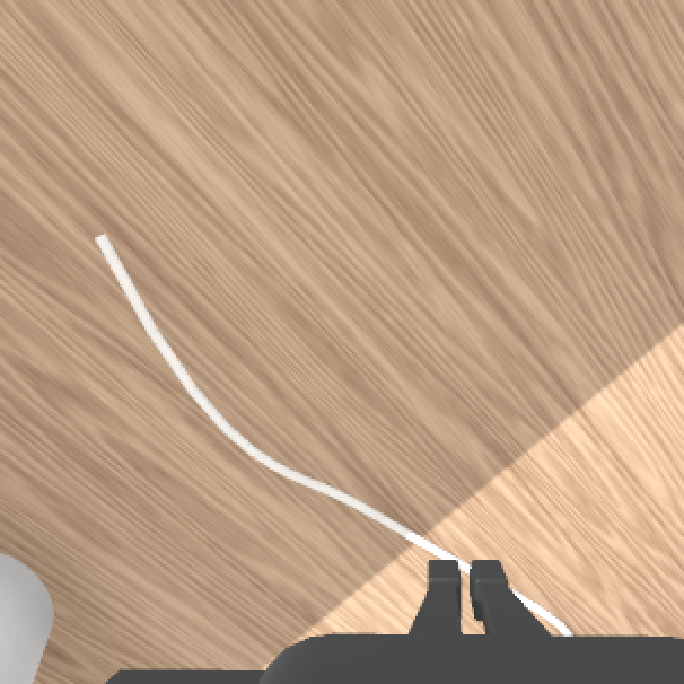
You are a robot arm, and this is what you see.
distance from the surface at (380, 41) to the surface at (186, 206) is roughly 0.081 metres
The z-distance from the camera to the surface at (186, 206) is 0.234 metres.
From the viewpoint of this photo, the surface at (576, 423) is 0.257 metres away.
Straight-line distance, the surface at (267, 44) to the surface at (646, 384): 0.181 metres.
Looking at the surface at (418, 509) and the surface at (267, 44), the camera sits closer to the surface at (267, 44).
